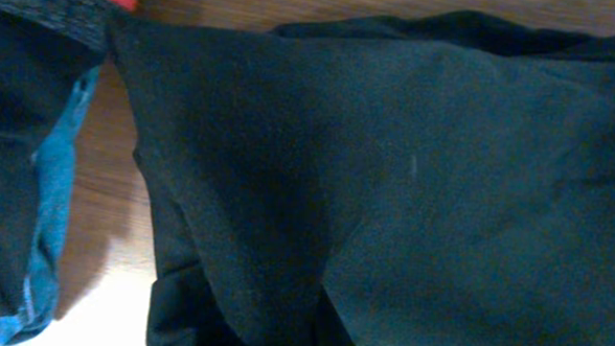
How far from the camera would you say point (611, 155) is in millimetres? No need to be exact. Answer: 266 millimetres
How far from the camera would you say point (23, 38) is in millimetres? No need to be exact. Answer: 192 millimetres
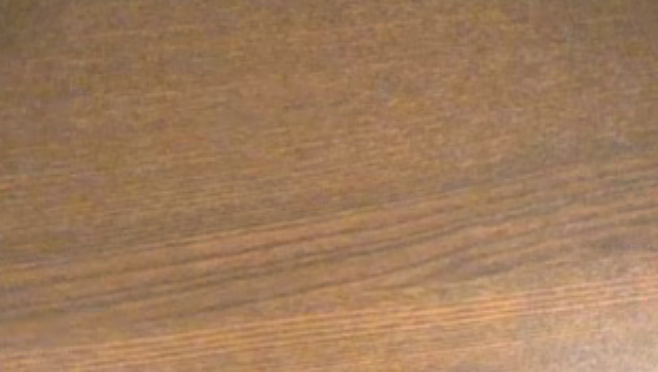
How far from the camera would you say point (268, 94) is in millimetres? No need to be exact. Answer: 306 millimetres
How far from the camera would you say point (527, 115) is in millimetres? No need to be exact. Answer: 308 millimetres
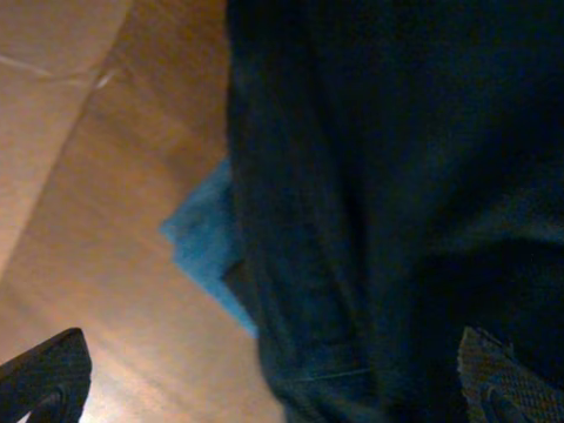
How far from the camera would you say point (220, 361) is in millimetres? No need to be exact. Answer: 396 millimetres
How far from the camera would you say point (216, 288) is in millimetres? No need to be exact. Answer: 302 millimetres
